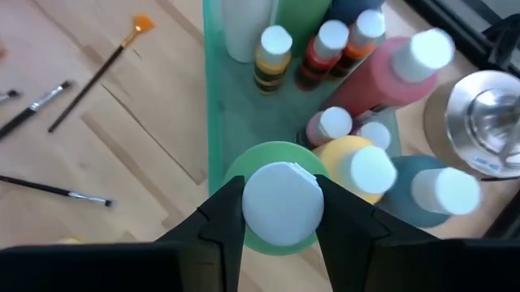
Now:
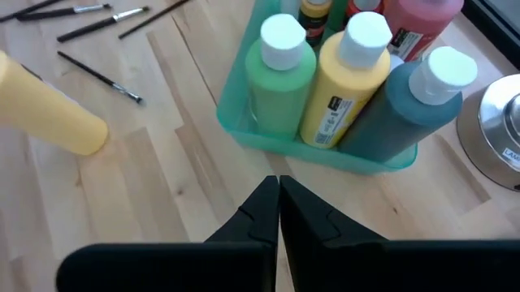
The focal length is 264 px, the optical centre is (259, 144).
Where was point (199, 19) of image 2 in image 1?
[137, 81]
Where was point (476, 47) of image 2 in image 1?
hidden
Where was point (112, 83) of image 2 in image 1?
[67, 192]
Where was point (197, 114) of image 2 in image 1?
[178, 198]
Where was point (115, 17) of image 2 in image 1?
[33, 107]
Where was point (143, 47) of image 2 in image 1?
[83, 134]
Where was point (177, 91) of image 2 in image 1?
[146, 177]
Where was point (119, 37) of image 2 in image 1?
[49, 130]
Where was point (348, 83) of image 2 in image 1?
hidden
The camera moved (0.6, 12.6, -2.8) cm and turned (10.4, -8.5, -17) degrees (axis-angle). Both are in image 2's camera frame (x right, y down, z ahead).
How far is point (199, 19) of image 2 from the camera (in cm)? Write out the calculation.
Same point in image 1: (137, 81)
Lens distortion: small
Without the rotation = (137, 81) rotated by (-10.4, 8.5, 17) degrees = (199, 107)
Parallax in y = 107 − 19 = 88 px
Pixels from centre = 107 − 144 = -37 px
Depth = (focal length × move down − pixels from centre × move ahead) ÷ parallax = (264 × 12.6 − (-37) × (-2.8)) ÷ 88 = (3326.4 − 103.6) ÷ 88 = 3222.8 ÷ 88 = 36.6 cm
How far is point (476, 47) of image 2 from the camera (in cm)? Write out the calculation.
Same point in image 1: hidden, so can't triangulate
Depth by eye ≈ 34.1 cm
